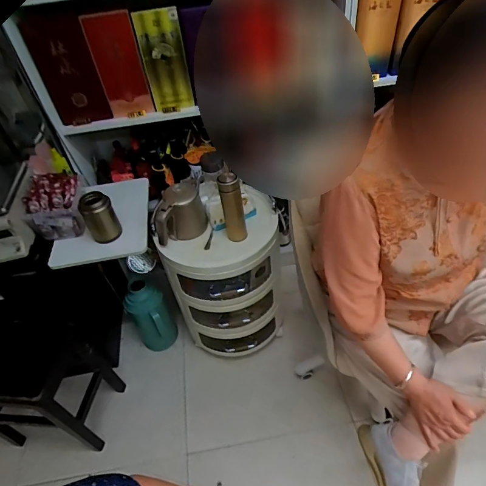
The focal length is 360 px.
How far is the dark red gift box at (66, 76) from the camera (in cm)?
112.1
